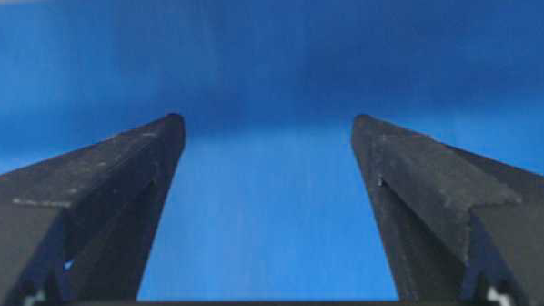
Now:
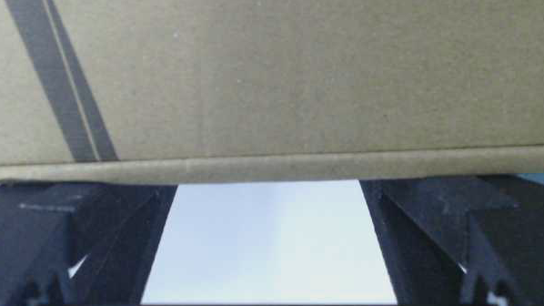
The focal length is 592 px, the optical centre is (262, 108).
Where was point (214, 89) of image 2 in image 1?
out of view
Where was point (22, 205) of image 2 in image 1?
on the gripper
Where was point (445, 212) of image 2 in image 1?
on the gripper
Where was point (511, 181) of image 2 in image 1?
on the gripper
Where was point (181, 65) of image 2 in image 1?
out of view
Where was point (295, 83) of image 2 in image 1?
out of view
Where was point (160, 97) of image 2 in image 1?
out of view
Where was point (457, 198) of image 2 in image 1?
on the gripper
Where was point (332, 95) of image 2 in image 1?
out of view
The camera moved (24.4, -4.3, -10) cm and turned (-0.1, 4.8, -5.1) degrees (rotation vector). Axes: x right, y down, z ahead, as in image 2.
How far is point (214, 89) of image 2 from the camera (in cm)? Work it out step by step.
Match in image 1: out of view, so can't triangulate
Depth: about 9.6 cm
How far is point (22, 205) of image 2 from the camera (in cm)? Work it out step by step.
Match in image 1: it moves with the camera, so can't triangulate
Depth: about 9.1 cm
